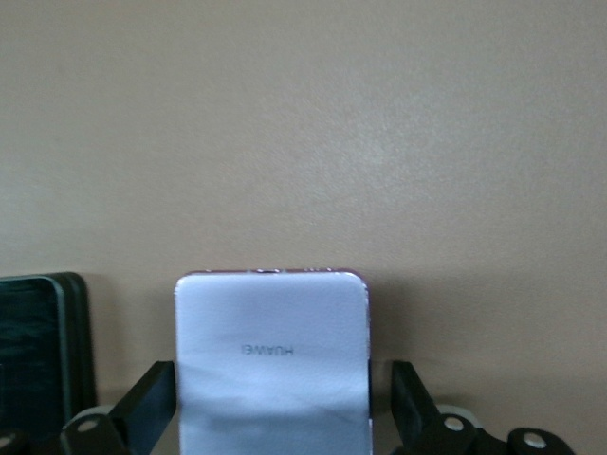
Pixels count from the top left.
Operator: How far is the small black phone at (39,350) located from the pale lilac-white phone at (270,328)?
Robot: 0.10 meters
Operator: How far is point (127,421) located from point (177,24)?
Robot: 0.15 meters
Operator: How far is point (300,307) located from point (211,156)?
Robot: 0.07 meters
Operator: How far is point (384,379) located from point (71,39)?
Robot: 0.20 meters
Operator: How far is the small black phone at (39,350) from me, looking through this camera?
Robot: 0.15 meters
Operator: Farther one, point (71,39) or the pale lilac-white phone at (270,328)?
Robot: point (71,39)
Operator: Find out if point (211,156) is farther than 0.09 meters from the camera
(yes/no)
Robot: yes
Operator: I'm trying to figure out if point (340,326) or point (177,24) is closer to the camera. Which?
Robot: point (340,326)
